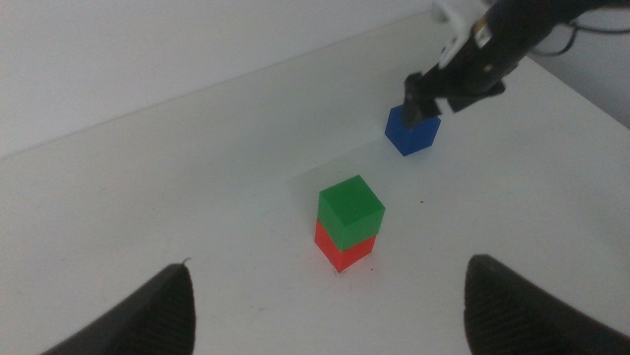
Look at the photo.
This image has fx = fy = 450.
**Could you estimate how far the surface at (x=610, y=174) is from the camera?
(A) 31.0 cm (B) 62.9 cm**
(B) 62.9 cm

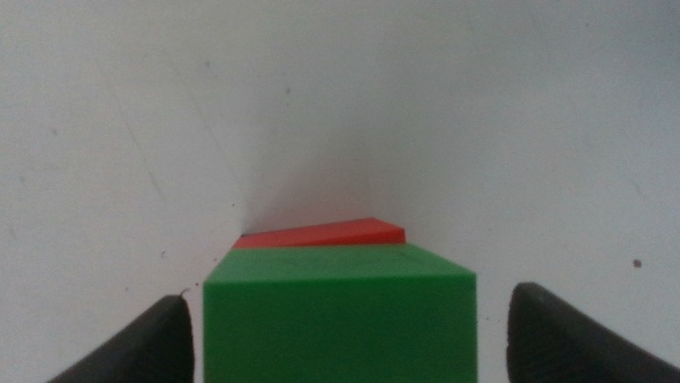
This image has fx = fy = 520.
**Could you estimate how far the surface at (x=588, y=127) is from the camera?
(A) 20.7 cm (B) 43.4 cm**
(A) 20.7 cm

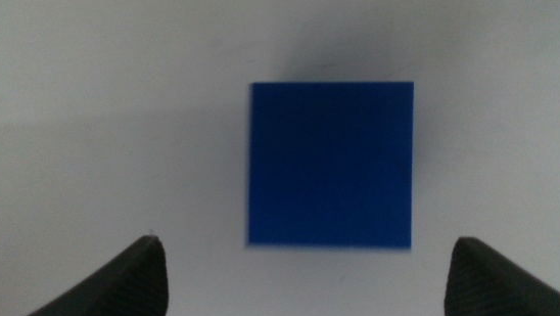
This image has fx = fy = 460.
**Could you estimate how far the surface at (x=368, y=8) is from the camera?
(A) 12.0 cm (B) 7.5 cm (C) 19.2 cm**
(C) 19.2 cm

